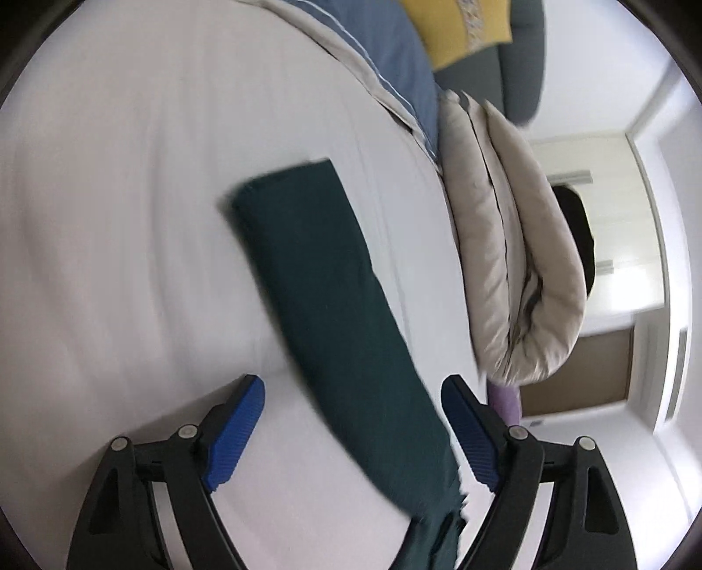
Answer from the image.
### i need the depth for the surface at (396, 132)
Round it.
About 40 centimetres.

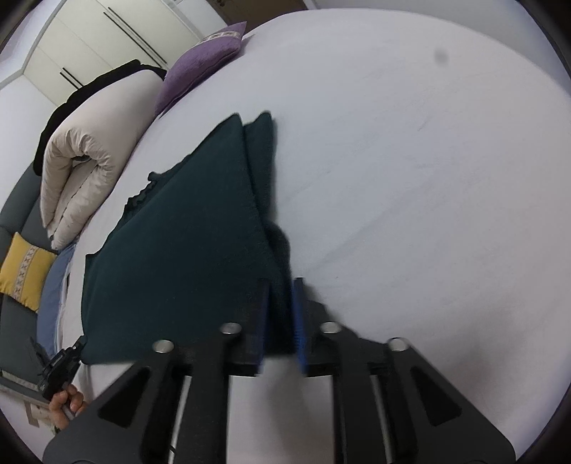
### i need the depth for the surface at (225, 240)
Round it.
About 17 centimetres.

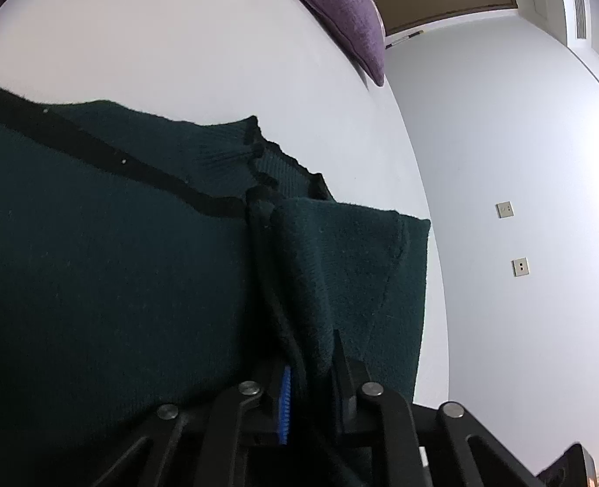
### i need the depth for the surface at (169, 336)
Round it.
About 9 centimetres.

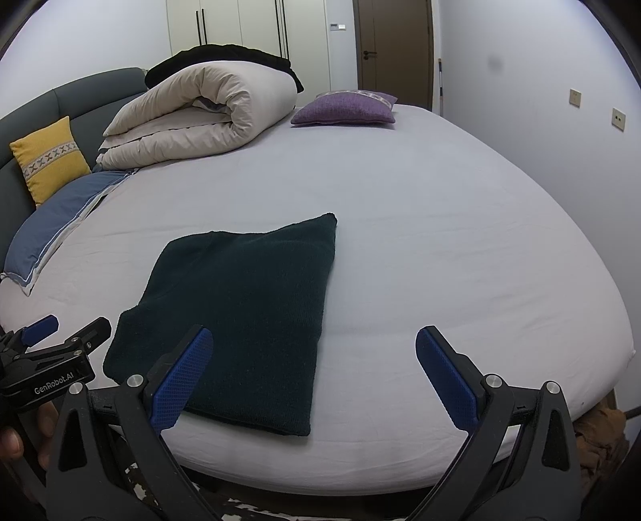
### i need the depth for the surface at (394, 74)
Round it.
About 200 centimetres.

